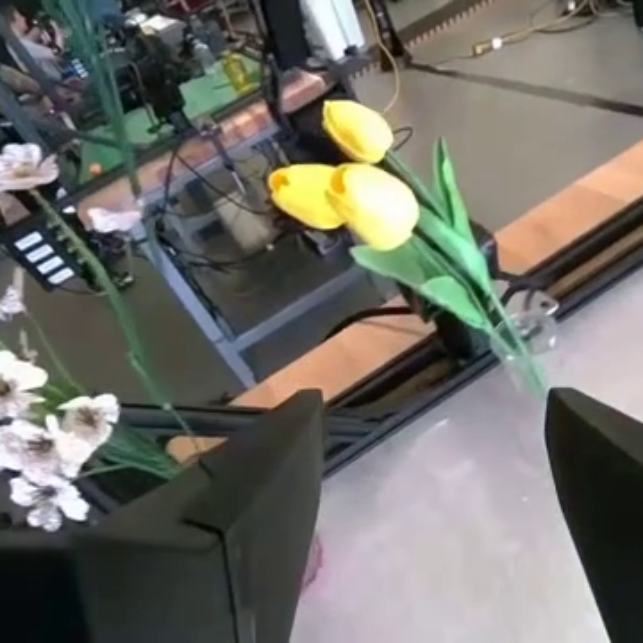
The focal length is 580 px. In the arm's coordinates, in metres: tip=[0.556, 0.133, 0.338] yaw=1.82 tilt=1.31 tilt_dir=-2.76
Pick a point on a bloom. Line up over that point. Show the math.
Bloom: at (354, 124)
Going straight down, the gripper lands: below the picture
Offset right in the picture ≈ -0.043 m
Offset up in the picture ≈ 0.278 m
Picture right, in the arm's axes = (cos(yaw), sin(yaw)) = (cos(1.82), sin(1.82)) = (-0.247, 0.969)
Picture up, in the arm's axes = (-sin(yaw), cos(yaw)) = (-0.969, -0.247)
Move = offset right * picture right + offset up * picture up = -0.043 * (-0.247, 0.969) + 0.278 * (-0.969, -0.247) = (-0.259, -0.110) m
New position = tip + move = (0.556, 0.133) + (-0.259, -0.110) = (0.297, 0.023) m
Distance to move = sqrt((-0.259)^2 + (-0.110)^2) = 0.281 m
Lined up before moving (within 0.02 m)? 0.281 >= 0.02, so no
